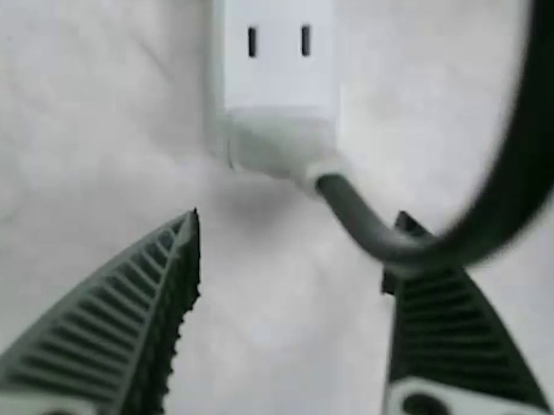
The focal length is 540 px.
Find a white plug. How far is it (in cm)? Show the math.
Position in the image: (274, 90)
Edge pixels: (209, 59), (335, 52)
Apparent span = √((335 − 209)² + (59 − 52)²) = 126 px
Physical span ≈ 3.2 cm
Depth = focal length × physical span / apparent span = 540 × 3.2 / 126 = 13.7 cm
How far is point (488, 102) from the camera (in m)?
0.144
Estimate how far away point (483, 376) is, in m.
0.081
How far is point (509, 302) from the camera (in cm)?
15.6
